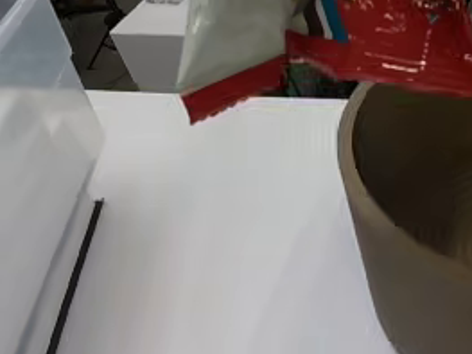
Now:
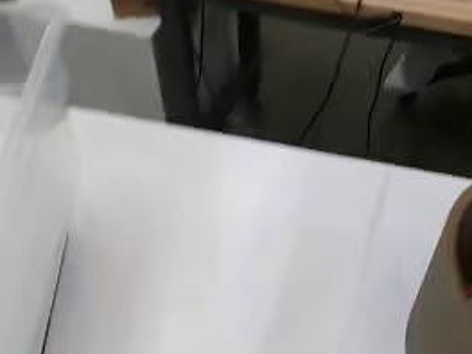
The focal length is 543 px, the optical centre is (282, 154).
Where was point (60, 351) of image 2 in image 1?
[81, 299]
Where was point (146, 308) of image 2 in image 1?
[163, 256]
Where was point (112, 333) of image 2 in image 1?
[129, 281]
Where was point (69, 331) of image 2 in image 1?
[91, 281]
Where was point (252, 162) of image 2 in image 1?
[281, 114]
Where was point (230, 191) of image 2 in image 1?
[257, 143]
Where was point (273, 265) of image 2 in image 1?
[292, 208]
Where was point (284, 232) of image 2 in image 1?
[307, 176]
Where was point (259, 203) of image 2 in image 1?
[284, 152]
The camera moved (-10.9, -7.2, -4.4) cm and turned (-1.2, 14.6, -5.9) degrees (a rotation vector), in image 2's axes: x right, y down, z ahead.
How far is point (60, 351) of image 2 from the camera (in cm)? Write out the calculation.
In image 1: (81, 299)
Lens distortion: small
With the camera's turn undone = (81, 299) rotated by (1.2, -14.6, 5.9) degrees = (-111, 275)
Shift in x = -111 - 60 = -171 px
Pixels from centre = -111 - 282 = -393 px
Depth = (focal length · move right - pixels from centre · move ahead) / shift = (543 · (-10.9) - (-393) · (-4.4)) / (-171) = (-5918.7 - 1729.2) / (-171) = -7647.9 / (-171) = 44.7 cm
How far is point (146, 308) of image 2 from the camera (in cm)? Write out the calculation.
In image 1: (163, 256)
Lens distortion: small
With the camera's turn undone = (163, 256) rotated by (1.2, -14.6, 5.9) degrees = (-4, 232)
Shift in x = -4 - 146 = -150 px
Pixels from centre = -4 - 282 = -286 px
Depth = (focal length · move right - pixels from centre · move ahead) / shift = (543 · (-10.9) - (-286) · (-4.4)) / (-150) = (-5918.7 - 1258.4) / (-150) = -7177.1 / (-150) = 47.8 cm
